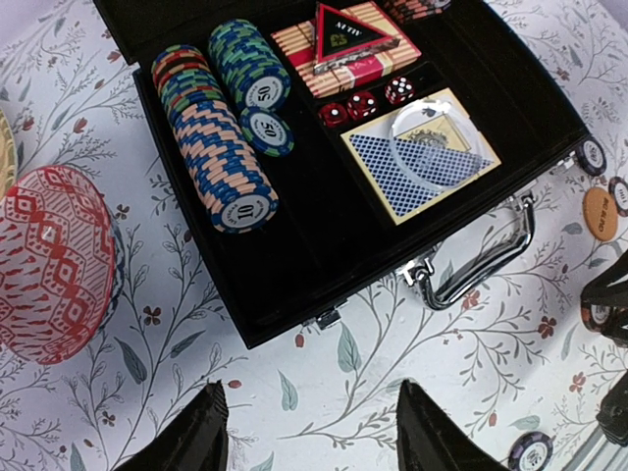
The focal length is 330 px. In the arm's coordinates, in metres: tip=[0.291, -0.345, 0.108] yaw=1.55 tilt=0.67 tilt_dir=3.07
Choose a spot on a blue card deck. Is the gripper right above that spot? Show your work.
Blue card deck: pixel (416, 162)
Going straight down, the gripper lands at: (305, 354)
Offset right in the picture ≈ 0.064 m
Offset up in the picture ≈ 0.112 m
Picture right, in the arm's axes = (cos(yaw), sin(yaw)) = (cos(1.55), sin(1.55)) = (0.021, 1.000)
Picture up, in the arm's axes = (-sin(yaw), cos(yaw)) = (-1.000, 0.021)
Move = offset right · picture right + offset up · picture up = 0.064 · (0.021, 1.000) + 0.112 · (-1.000, 0.021) = (-0.111, 0.066) m
Target = tip + move = (0.291, -0.345) + (-0.111, 0.066) = (0.180, -0.279) m
Distance to move = √((-0.111)² + 0.066²) = 0.129 m
Lined up (within 0.02 m)? 0.129 ≥ 0.02, so no
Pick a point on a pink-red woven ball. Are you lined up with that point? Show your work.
Pink-red woven ball: pixel (49, 265)
Going straight down, the gripper lands at: (305, 354)
Offset right in the picture ≈ -0.184 m
Offset up in the picture ≈ 0.048 m
Picture right, in the arm's axes = (cos(yaw), sin(yaw)) = (cos(1.55), sin(1.55)) = (0.021, 1.000)
Picture up, in the arm's axes = (-sin(yaw), cos(yaw)) = (-1.000, 0.021)
Move = offset right · picture right + offset up · picture up = -0.184 · (0.021, 1.000) + 0.048 · (-1.000, 0.021) = (-0.052, -0.183) m
Target = tip + move = (0.291, -0.345) + (-0.052, -0.183) = (0.239, -0.528) m
Distance to move = √((-0.052)² + (-0.183)²) = 0.190 m
Lined up (within 0.02 m)? 0.190 ≥ 0.02, so no
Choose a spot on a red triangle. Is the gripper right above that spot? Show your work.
Red triangle: pixel (349, 24)
Going straight down, the gripper lands at: (305, 354)
Offset right in the picture ≈ 0.028 m
Offset up in the picture ≈ 0.219 m
Picture right, in the arm's axes = (cos(yaw), sin(yaw)) = (cos(1.55), sin(1.55)) = (0.021, 1.000)
Picture up, in the arm's axes = (-sin(yaw), cos(yaw)) = (-1.000, 0.021)
Move = offset right · picture right + offset up · picture up = 0.028 · (0.021, 1.000) + 0.219 · (-1.000, 0.021) = (-0.218, 0.033) m
Target = tip + move = (0.291, -0.345) + (-0.218, 0.033) = (0.073, -0.312) m
Distance to move = √((-0.218)² + 0.033²) = 0.220 m
Lined up (within 0.02 m)? 0.220 ≥ 0.02, so no
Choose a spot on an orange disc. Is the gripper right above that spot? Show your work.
Orange disc: pixel (600, 212)
Going straight down, the gripper lands at: (305, 354)
Offset right in the picture ≈ 0.254 m
Offset up in the picture ≈ 0.094 m
Picture right, in the arm's axes = (cos(yaw), sin(yaw)) = (cos(1.55), sin(1.55)) = (0.021, 1.000)
Picture up, in the arm's axes = (-sin(yaw), cos(yaw)) = (-1.000, 0.021)
Move = offset right · picture right + offset up · picture up = 0.254 · (0.021, 1.000) + 0.094 · (-1.000, 0.021) = (-0.089, 0.256) m
Target = tip + move = (0.291, -0.345) + (-0.089, 0.256) = (0.202, -0.089) m
Distance to move = √((-0.089)² + 0.256²) = 0.271 m
Lined up (within 0.02 m)? 0.271 ≥ 0.02, so no
